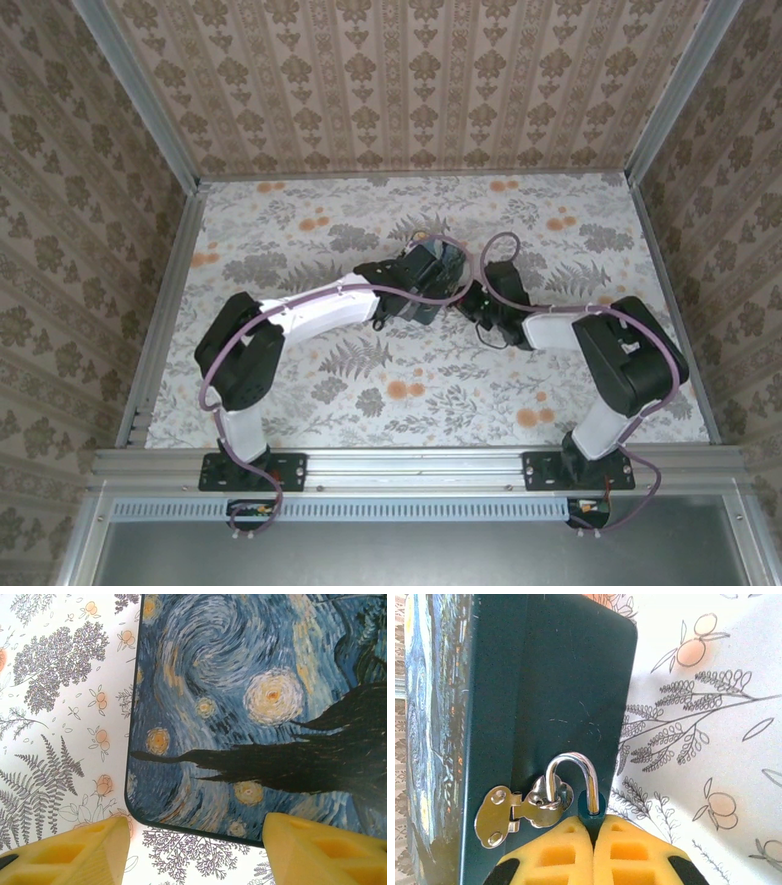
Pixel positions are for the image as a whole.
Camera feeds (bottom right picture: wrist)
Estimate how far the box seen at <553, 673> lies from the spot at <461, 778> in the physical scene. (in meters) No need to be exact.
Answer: 0.04 m
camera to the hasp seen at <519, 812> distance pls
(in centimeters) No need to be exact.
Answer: 9 cm
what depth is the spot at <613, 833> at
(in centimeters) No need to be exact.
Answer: 8 cm
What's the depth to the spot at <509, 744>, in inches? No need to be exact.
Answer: 3 in
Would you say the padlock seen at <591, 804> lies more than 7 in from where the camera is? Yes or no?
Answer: no
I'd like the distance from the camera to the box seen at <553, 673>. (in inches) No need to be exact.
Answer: 3 in
